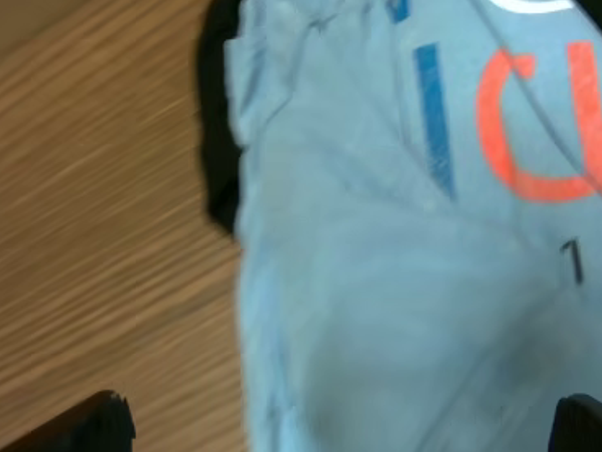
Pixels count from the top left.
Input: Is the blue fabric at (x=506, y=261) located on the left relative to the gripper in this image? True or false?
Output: false
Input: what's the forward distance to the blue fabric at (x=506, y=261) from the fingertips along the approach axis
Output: 69mm
